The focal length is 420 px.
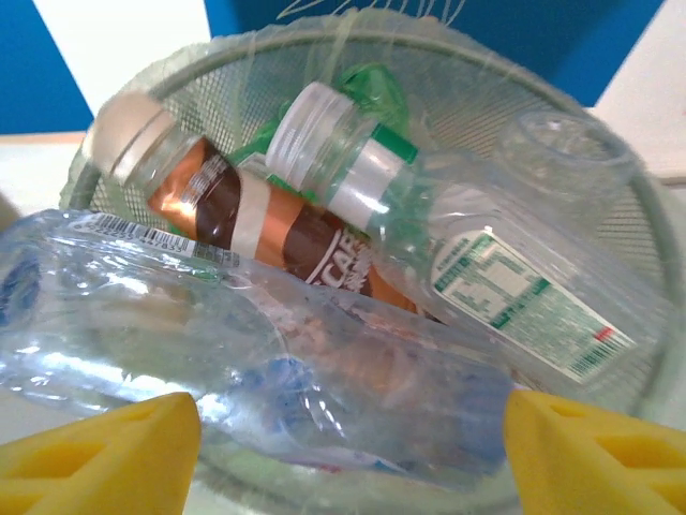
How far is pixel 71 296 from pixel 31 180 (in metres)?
0.429

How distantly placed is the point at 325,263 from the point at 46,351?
89 mm

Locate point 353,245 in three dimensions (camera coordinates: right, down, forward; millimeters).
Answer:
(4, -5, 164)

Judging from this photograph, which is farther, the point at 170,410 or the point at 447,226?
the point at 447,226

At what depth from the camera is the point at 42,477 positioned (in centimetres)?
6.0

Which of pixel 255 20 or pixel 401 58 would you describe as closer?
pixel 401 58

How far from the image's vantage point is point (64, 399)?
0.112 metres

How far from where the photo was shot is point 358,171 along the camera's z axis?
0.510ft

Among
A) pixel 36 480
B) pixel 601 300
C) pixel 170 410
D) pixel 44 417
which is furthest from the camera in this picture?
pixel 44 417

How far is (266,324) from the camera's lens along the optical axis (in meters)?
0.128

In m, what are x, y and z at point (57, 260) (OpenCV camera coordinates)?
(-0.086, 0.001, 0.125)

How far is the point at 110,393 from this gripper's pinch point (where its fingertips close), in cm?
6.7

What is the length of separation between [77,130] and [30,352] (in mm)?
378

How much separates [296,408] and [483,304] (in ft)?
0.250

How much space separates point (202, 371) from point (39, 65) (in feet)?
1.230

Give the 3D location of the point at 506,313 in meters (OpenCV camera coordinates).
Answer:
(0.059, 0.020, 0.151)

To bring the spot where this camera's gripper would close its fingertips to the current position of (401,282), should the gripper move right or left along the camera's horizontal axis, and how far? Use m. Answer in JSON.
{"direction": "right", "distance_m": 0.020}

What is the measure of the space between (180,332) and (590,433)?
0.335 feet

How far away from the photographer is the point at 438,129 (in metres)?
0.252

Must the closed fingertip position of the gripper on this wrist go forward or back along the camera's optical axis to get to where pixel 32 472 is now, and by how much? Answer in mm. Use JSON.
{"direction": "back", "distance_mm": 28}

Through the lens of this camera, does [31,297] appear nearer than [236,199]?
Yes

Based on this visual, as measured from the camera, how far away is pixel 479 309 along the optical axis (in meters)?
0.153

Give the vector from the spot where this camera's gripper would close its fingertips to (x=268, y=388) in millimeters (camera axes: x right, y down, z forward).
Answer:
(-23, 2, 26)

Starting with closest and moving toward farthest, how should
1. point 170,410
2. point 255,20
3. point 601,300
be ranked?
point 170,410, point 601,300, point 255,20

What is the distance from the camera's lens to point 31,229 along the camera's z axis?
0.130 m

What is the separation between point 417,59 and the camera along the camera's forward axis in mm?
242

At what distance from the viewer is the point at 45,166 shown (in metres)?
0.439
